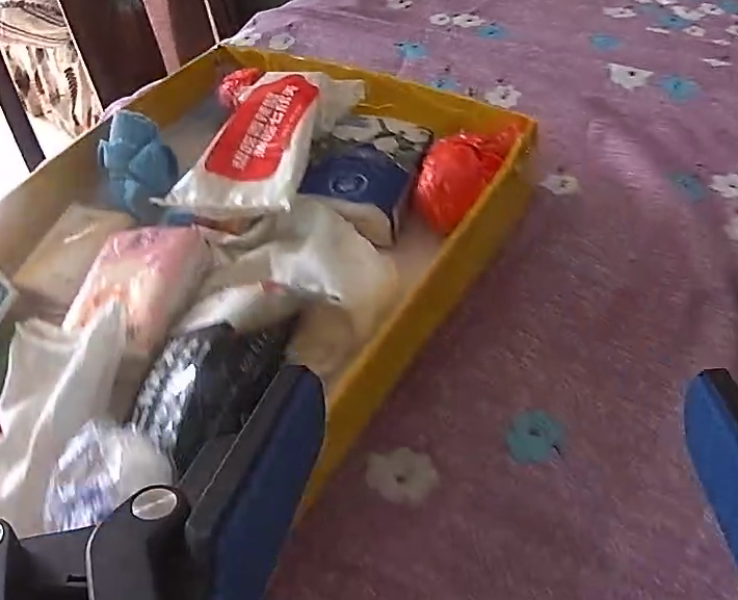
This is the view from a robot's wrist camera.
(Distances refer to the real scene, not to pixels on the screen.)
How far is it from point [572, 423] over to point [295, 235]? A rough figure will do.
Answer: 146 mm
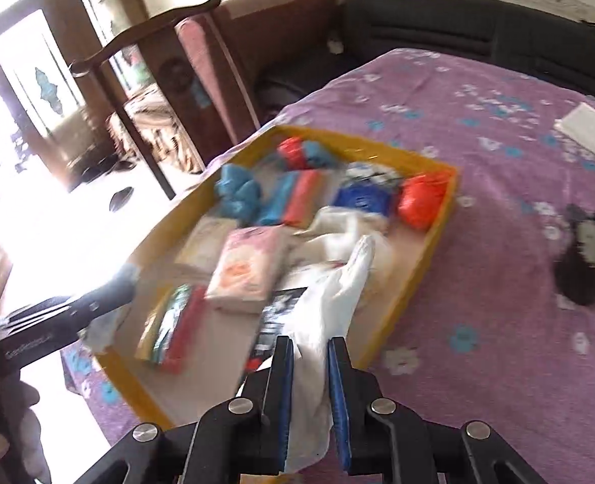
How far is it from point [133, 172] over to point [298, 123]? A rough figure will do.
Answer: 2153 mm
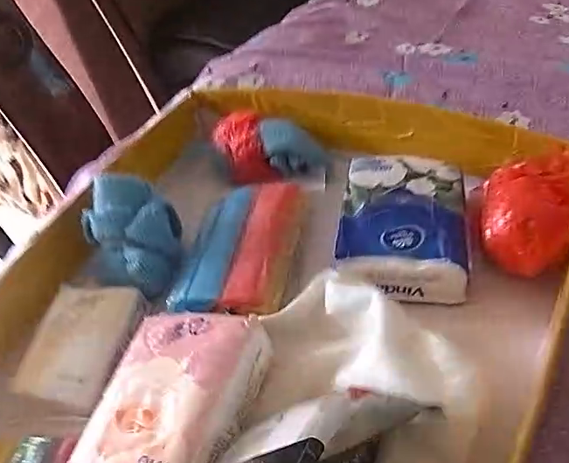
How far is it from point [155, 126] over to point [145, 87]? A rough figure will do.
Answer: 636 mm
